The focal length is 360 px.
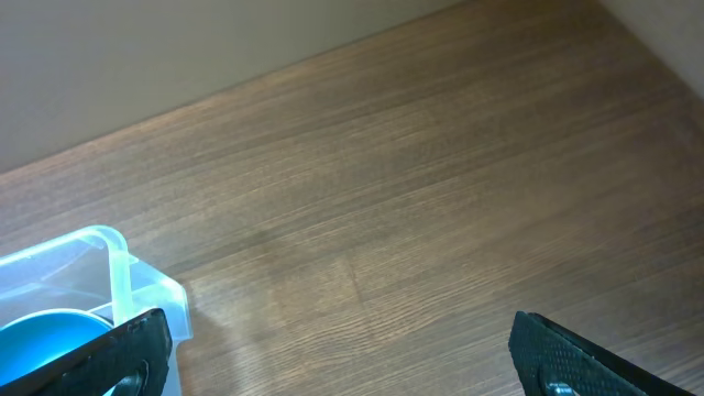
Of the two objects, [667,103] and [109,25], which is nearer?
[109,25]

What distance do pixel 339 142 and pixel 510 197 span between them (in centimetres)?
21.5

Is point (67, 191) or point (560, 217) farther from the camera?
point (67, 191)

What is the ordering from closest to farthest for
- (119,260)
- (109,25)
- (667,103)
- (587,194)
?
1. (119,260)
2. (109,25)
3. (587,194)
4. (667,103)

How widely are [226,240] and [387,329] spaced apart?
207 mm

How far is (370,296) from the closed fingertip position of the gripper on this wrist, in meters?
0.290

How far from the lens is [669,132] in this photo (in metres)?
0.425

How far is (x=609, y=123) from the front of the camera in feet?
1.429

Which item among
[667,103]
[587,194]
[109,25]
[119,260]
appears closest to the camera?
[119,260]

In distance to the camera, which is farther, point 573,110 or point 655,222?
point 573,110

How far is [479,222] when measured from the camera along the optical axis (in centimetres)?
39.8

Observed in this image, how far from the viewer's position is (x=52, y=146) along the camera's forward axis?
471 millimetres

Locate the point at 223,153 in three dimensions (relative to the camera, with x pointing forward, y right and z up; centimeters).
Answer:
(46.1, -16.1, 5.6)

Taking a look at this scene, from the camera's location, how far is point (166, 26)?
39.3 centimetres

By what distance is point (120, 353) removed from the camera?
7.3 centimetres

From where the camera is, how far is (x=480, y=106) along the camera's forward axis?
18.13 inches

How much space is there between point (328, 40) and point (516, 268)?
0.382 meters

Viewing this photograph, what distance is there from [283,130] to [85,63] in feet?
0.750

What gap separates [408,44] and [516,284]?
1.154 feet

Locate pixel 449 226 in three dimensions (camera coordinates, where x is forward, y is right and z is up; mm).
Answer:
(400, 113, -33)

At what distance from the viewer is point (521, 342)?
0.299ft

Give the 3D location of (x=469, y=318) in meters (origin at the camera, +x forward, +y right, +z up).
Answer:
(0.359, 0.122, -0.123)

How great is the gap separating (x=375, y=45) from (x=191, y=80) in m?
0.258

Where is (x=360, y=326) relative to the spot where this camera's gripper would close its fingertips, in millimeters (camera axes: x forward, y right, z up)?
(269, 12, -97)

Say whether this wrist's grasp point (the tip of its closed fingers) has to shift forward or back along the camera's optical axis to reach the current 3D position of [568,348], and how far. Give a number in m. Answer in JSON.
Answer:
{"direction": "back", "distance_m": 0.022}

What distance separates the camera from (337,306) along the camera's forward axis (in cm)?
37.4

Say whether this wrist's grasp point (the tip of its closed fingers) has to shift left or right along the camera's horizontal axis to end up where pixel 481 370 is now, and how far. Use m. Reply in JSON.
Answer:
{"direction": "right", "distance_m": 0.127}
